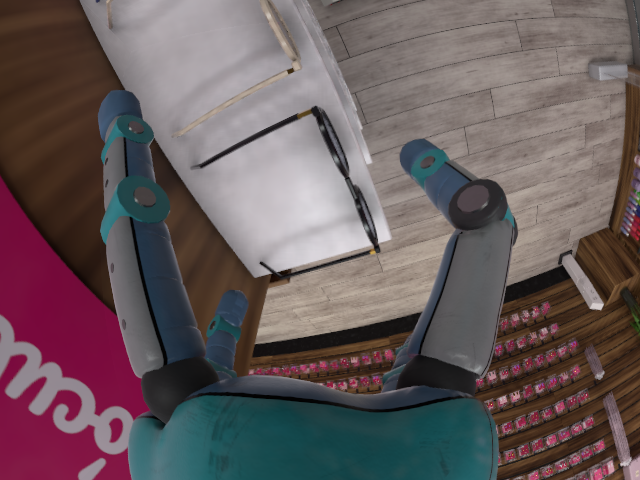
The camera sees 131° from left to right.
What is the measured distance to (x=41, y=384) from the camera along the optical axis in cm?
7.9

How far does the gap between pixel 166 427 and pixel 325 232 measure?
255 millimetres

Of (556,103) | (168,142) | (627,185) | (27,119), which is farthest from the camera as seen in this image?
(627,185)

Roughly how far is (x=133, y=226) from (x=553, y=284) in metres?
2.945

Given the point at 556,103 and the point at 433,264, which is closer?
the point at 556,103

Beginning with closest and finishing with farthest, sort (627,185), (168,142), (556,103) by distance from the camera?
1. (168,142)
2. (556,103)
3. (627,185)

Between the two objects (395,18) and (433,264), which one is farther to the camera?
(433,264)

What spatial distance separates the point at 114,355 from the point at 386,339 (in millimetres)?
2543

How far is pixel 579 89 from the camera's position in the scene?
1070 millimetres

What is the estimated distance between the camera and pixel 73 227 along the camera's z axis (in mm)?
132

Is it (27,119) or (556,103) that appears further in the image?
(556,103)

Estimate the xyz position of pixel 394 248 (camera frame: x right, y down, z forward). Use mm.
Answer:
(546, 62, 1999)

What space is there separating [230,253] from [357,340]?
2.465 metres

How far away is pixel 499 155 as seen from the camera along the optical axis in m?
1.472

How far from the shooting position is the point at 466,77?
1.210m

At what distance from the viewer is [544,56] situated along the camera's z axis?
1.016m

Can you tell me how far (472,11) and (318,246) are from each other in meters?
1.596

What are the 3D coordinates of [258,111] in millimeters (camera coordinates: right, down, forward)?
(-50, -105, 208)

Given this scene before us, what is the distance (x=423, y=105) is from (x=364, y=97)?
333mm

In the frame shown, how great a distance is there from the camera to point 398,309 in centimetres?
245.3

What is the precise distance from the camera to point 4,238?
0.080 m

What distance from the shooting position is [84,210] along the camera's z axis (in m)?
0.143

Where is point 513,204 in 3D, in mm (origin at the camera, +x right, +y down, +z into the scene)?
(1402, -257, 1681)
